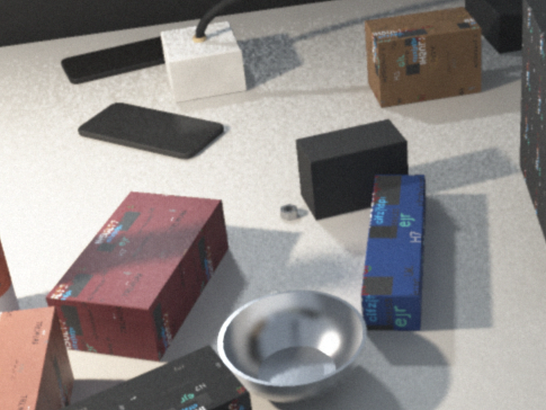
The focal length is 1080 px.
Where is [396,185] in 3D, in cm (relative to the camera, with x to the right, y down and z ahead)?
(11.8, -1.9, 103.0)

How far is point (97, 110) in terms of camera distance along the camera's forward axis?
1310mm

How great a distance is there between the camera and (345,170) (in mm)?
1040

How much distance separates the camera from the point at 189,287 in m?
0.951

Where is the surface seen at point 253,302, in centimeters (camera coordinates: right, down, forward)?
(-1.6, 8.0, 89.1)

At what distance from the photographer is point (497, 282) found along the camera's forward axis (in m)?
0.948

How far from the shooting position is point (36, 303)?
3.257ft

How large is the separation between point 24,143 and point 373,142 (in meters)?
0.436

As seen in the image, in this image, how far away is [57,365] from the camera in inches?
33.24

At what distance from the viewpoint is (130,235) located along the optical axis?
0.969m

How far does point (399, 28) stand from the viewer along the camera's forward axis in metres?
1.229

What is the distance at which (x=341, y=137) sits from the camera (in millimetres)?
1059

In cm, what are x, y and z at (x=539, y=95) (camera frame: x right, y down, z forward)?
(24.1, -9.9, 96.3)
